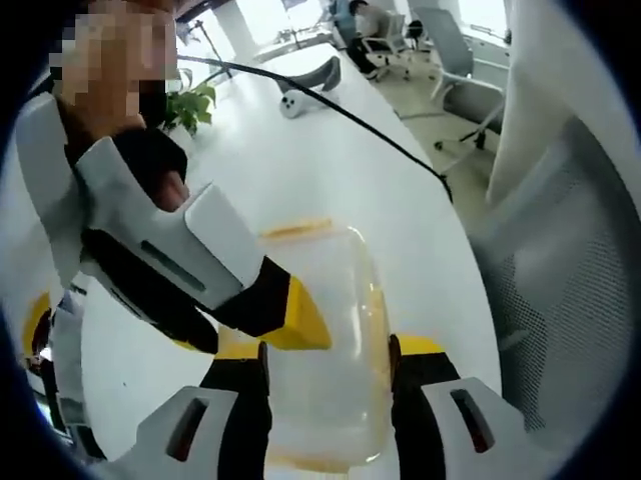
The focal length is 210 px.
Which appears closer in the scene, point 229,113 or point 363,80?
point 363,80

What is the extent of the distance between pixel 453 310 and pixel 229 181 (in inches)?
15.10

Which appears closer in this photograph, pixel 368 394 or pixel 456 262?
pixel 368 394

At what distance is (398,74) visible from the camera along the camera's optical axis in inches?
79.56

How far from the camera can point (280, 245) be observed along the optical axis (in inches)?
9.65

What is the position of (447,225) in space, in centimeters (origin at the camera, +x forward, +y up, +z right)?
(20.4, 1.7, 13.2)

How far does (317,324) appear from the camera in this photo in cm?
9.6

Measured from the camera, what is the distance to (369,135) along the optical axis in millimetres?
308

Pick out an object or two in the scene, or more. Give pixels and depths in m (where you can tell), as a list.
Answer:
- grey mesh office chair [561, 280]
- yellow latch [295, 230]: 0.248 m
- clear plastic container [336, 330]
- black cable [380, 135]
- white table [331, 170]: 0.287 m

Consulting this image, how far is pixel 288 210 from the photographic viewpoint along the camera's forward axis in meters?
0.27

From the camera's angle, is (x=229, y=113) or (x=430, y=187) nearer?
(x=430, y=187)

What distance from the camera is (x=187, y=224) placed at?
0.05 m

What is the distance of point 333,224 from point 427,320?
0.14m

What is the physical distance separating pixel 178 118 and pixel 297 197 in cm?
44.1

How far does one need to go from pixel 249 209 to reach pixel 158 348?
267 mm

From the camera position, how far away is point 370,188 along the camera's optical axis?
25.4cm

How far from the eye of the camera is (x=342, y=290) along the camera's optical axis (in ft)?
0.66

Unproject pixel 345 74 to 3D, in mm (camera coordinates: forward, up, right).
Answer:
(500, 508, 60)
